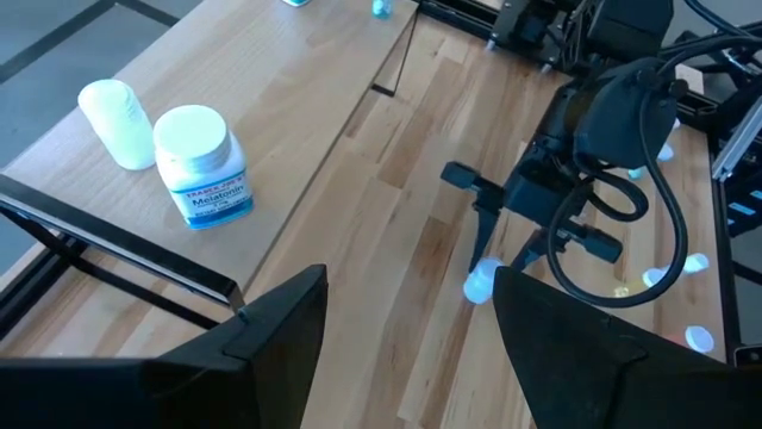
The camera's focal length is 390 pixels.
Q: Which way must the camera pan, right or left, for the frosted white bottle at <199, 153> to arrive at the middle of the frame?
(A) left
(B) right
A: A
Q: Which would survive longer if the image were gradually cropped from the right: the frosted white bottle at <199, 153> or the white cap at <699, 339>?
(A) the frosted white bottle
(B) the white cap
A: A
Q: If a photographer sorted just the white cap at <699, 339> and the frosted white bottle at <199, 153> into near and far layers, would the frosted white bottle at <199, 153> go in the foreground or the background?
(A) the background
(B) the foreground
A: B
